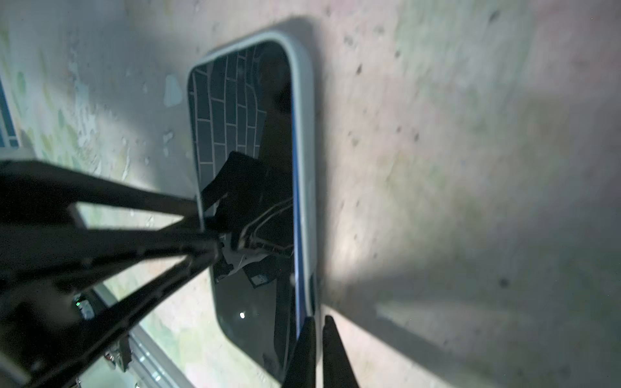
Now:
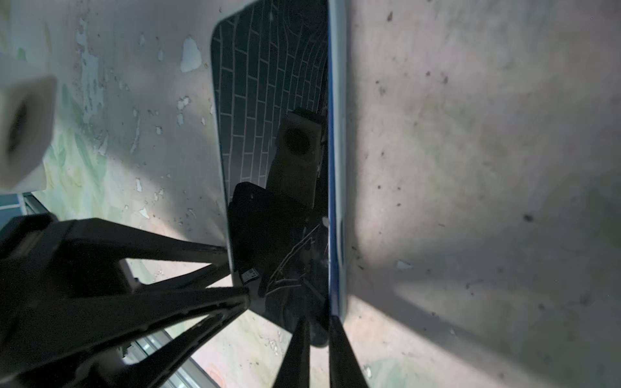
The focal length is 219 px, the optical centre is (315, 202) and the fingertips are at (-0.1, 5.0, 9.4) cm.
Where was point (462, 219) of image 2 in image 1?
[438, 275]
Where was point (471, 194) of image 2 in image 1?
[446, 253]
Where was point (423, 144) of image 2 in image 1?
[397, 198]
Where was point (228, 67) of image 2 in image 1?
[204, 116]
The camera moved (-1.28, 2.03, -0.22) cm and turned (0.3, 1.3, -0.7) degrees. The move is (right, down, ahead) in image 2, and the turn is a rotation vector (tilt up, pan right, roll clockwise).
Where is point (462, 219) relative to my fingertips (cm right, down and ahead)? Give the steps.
In image 1: (438, 275)
Lens distortion: small
Without the rotation = (438, 275) rotated by (-0.3, -1.3, 0.7) degrees = (431, 277)
Shift in y = 277 - 219 = 58 px
Pixels from centre = 277 - 202 = 75 px
Depth = (focal length * move down - pixels from centre * move ahead) / shift = (219 * 2.03 - 75 * (-0.22)) / 58 = (444.57 - (-16.5)) / 58 = 461.07 / 58 = 7.9 cm
Right of the camera = (x - centre x) * depth / focal length = (462 - 315) * 7.9 / 219 = 5.3 cm
Down from the camera = (y - centre y) * depth / focal length = (219 - 202) * 7.9 / 219 = 0.6 cm
Offset = (right, down, depth) - fingertips = (5.3, 0.6, 7.9) - (-0.1, 5.0, 9.4) = (5.4, -4.4, -1.5) cm
Between the fingers? no
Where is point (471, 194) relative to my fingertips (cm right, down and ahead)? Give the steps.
In image 1: (446, 253)
Lens distortion: small
Without the rotation = (446, 253) rotated by (-0.3, -1.3, 0.7) degrees = (439, 255)
Shift in y = 255 - 194 = 61 px
Pixels from centre = 255 - 202 = 53 px
Depth = (focal length * move down - pixels from centre * move ahead) / shift = (219 * 2.03 - 53 * (-0.22)) / 61 = (444.57 - (-11.66)) / 61 = 456.23 / 61 = 7.5 cm
Right of the camera = (x - centre x) * depth / focal length = (471 - 315) * 7.5 / 219 = 5.3 cm
Down from the camera = (y - centre y) * depth / focal length = (194 - 202) * 7.5 / 219 = -0.3 cm
Offset = (right, down, depth) - fingertips = (5.3, -0.3, 7.5) - (-0.1, 5.0, 9.4) = (5.4, -5.3, -1.9) cm
Between the fingers? no
